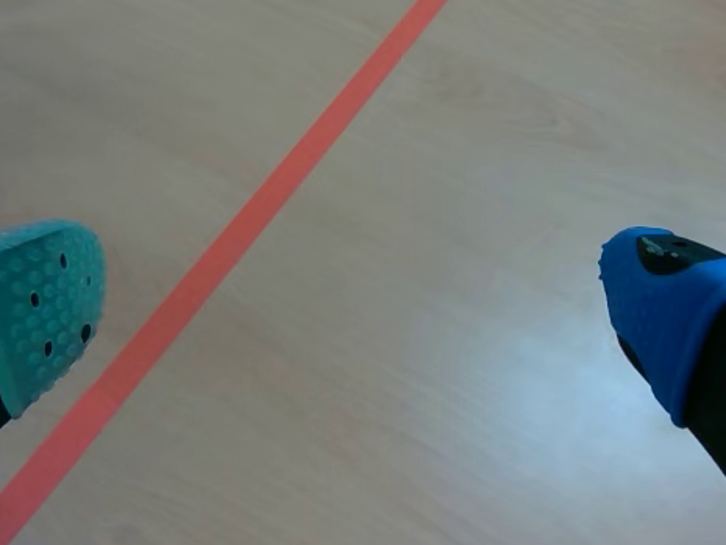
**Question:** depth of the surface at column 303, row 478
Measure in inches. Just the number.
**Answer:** 12.1

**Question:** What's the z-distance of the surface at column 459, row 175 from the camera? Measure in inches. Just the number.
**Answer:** 15.1

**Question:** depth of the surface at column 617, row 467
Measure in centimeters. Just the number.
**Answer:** 29.8

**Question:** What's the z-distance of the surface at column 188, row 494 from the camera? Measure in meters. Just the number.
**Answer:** 0.305

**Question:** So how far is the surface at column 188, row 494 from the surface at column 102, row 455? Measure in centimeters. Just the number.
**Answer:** 4.9

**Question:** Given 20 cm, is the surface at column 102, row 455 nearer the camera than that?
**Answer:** No

